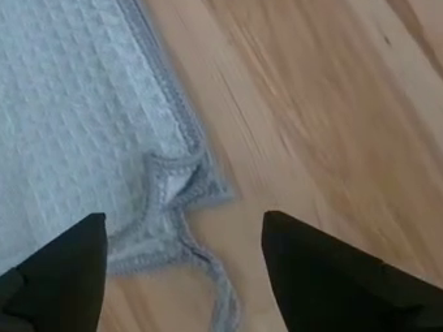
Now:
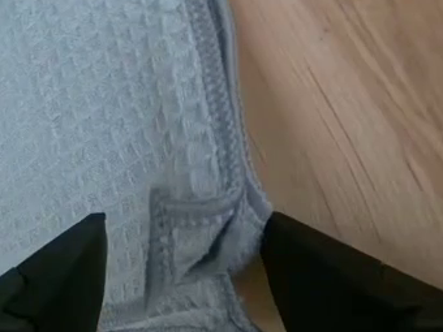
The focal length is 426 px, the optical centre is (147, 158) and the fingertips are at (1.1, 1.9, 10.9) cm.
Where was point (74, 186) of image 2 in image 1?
[30, 160]
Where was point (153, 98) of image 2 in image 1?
[103, 88]
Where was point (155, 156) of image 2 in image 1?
[106, 132]
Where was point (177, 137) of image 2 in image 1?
[137, 117]
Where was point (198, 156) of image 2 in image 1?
[163, 129]
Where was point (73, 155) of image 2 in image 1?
[27, 135]
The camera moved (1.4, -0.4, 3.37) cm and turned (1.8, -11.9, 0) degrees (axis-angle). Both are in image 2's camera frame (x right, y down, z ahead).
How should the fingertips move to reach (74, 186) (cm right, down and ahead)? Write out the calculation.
Match in image 1: (30, 160)
Lens distortion: small
Corrected for the turn = (30, 160) rotated by (-1.8, 11.9, 0) degrees = (121, 173)
Disparity in x = 121 − 74 = 47 px
Pixels from centre = 121 − 147 = -26 px
Depth = (focal length × move right − pixels from centre × move ahead) ÷ disparity = (426 × 1.4 − (-26) × 3.37) ÷ 47 = (596.4 − (-87.62)) ÷ 47 = 684.02 ÷ 47 = 14.6 cm
Right of the camera = (x − centre x) × depth ÷ focal length = (74 − 147) × 14.6 ÷ 426 = -2.5 cm
Down from the camera = (y − centre y) × depth ÷ focal length = (186 − 158) × 14.6 ÷ 426 = 1.0 cm
Offset = (right, down, depth) − fingertips = (-2.5, 1.0, 14.6) − (1.1, 1.9, 10.9) = (-3.6, -0.9, 3.7) cm
Between the fingers? no
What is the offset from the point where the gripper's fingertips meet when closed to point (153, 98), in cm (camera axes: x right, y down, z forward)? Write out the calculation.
Match in image 1: (103, 88)
Lens distortion: small
Corrected for the turn = (103, 88) rotated by (-1.8, 11.9, 0) degrees = (192, 102)
Disparity in x = 192 − 153 = 39 px
Pixels from centre = 192 − 147 = 45 px
Depth = (focal length × move right − pixels from centre × move ahead) ÷ disparity = (426 × 1.4 − 45 × 3.37) ÷ 39 = (596.4 − 151.65) ÷ 39 = 444.75 ÷ 39 = 11.4 cm
Right of the camera = (x − centre x) × depth ÷ focal length = (153 − 147) × 11.4 ÷ 426 = 0.2 cm
Down from the camera = (y − centre y) × depth ÷ focal length = (98 − 158) × 11.4 ÷ 426 = -1.6 cm
Offset = (right, down, depth) − fingertips = (0.2, -1.6, 11.4) − (1.1, 1.9, 10.9) = (-0.9, -3.5, 0.5) cm
Between the fingers? no
